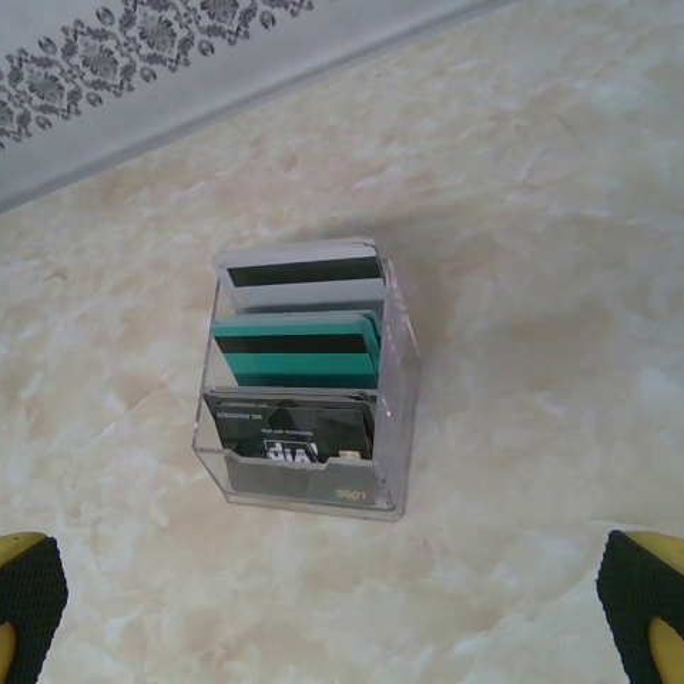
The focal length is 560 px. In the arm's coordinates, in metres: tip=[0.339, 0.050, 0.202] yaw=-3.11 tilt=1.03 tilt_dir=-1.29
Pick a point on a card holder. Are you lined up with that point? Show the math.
Card holder: at (352, 488)
Going straight down, the gripper lands at: (495, 627)
Gap right in the image ~ -0.058 m
Gap up in the image ~ 0.064 m
Image right, in the arm's axes = (cos(yaw), sin(yaw)) = (cos(-3.11), sin(-3.11)) = (-1.000, -0.032)
Image up, in the arm's axes = (-sin(yaw), cos(yaw)) = (0.032, -1.000)
Move = gap right * image right + gap up * image up = -0.058 * (-1.000, -0.032) + 0.064 * (0.032, -1.000) = (0.060, -0.062) m
Target = tip + move = (0.339, 0.050) + (0.060, -0.062) = (0.399, -0.012) m
Length of the move = sqrt(0.060**2 + (-0.062)**2) = 0.086 m
Lined up (within 0.02 m)? 0.086 >= 0.02, so no
